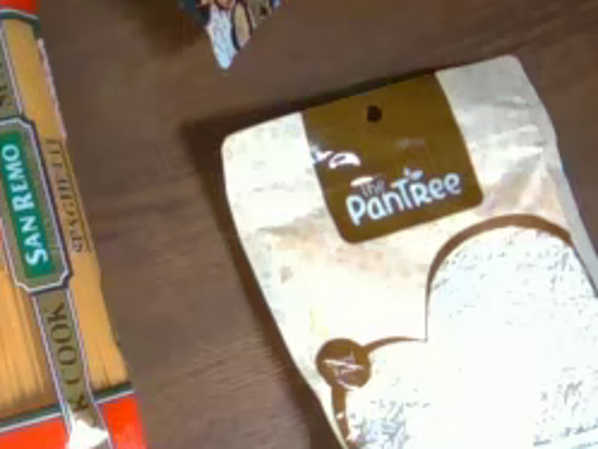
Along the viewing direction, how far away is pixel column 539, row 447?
Roughly 36.1 cm.
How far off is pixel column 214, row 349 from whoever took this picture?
The depth is 36.4 cm.
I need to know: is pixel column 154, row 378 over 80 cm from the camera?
no
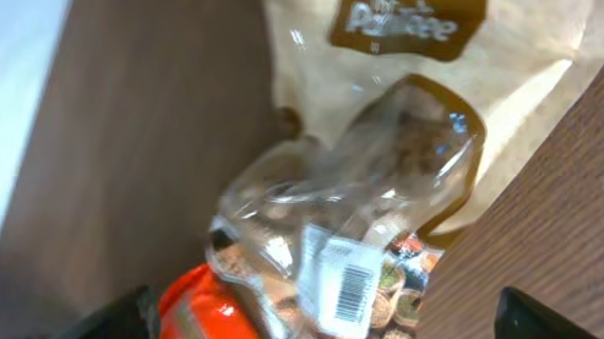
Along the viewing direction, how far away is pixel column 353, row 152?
Roughly 18.2 cm.
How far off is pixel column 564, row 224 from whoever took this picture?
The depth is 16.2 cm.
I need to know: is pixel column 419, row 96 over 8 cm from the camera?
yes
